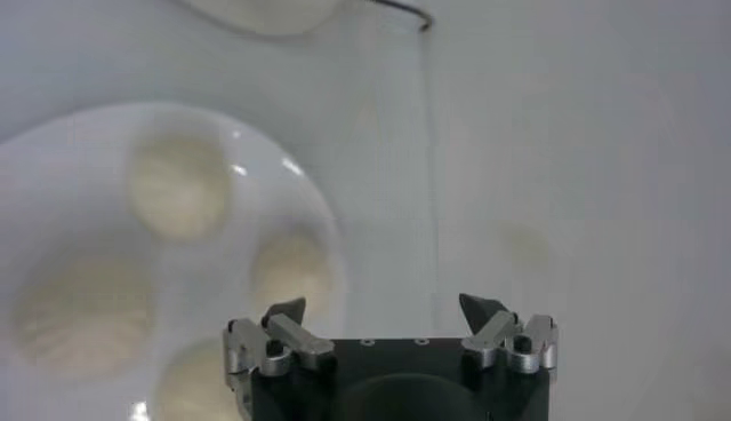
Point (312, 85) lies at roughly 0.459 meters from the camera.
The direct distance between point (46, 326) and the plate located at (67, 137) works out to 0.132 meters.
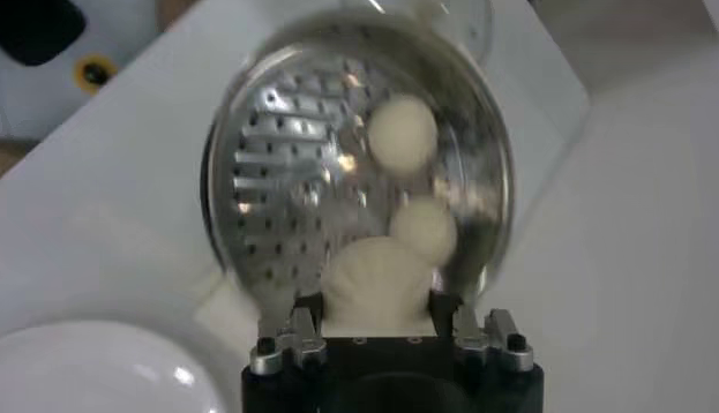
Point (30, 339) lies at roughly 0.384 meters from the camera.
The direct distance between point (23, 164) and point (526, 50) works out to 0.783 meters.
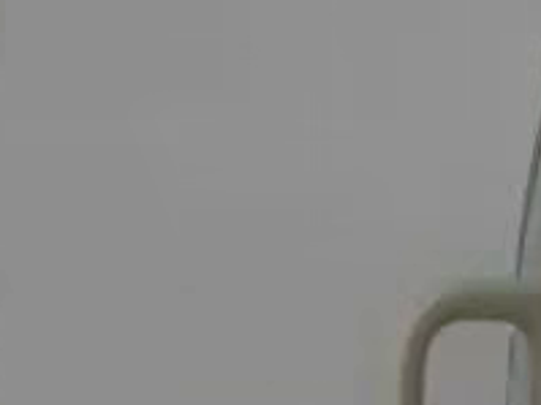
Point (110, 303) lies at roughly 0.590 meters from the camera.
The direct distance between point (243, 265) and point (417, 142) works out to 0.137 meters.
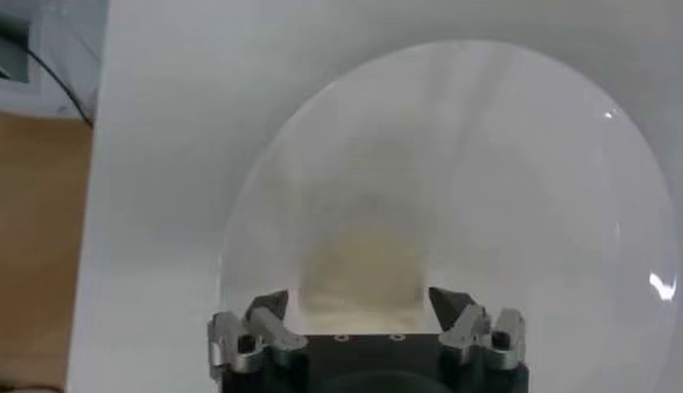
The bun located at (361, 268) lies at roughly 0.248 meters from the camera.
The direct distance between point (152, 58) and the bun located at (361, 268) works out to 0.178 meters.
